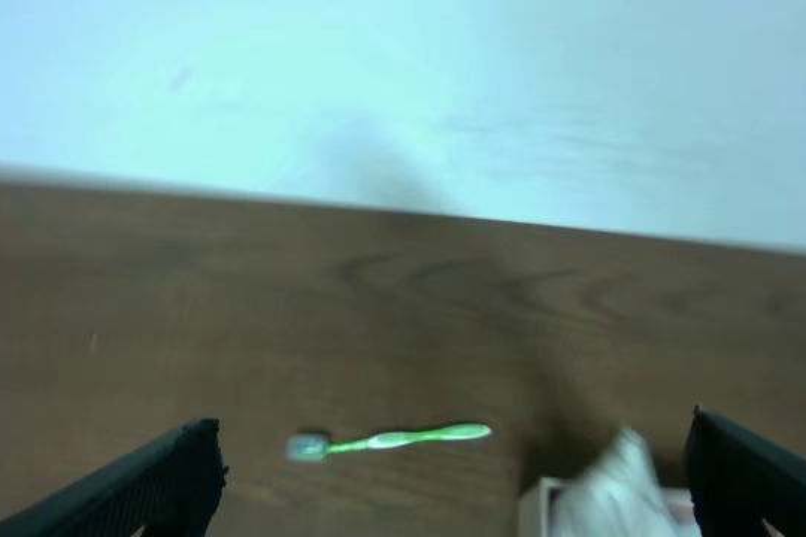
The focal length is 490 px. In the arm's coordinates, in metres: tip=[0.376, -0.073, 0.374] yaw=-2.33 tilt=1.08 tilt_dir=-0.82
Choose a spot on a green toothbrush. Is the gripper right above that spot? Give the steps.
Green toothbrush: pixel (309, 446)
Spot straight below the gripper: below the picture
Error right in the picture ≈ -0.079 m
Error up in the picture ≈ 0.100 m
Picture right, in the arm's axes = (cos(yaw), sin(yaw)) = (cos(-2.33), sin(-2.33)) = (-0.688, -0.725)
Picture up, in the arm's axes = (-sin(yaw), cos(yaw)) = (0.725, -0.688)
Move = error right * picture right + error up * picture up = -0.079 * (-0.688, -0.725) + 0.100 * (0.725, -0.688) = (0.127, -0.012) m
New position = tip + move = (0.376, -0.073) + (0.127, -0.012) = (0.503, -0.085) m
Length of the move = sqrt(0.127^2 + (-0.012)^2) = 0.128 m
Lined up (within 0.02 m)? 0.128 >= 0.02, so no
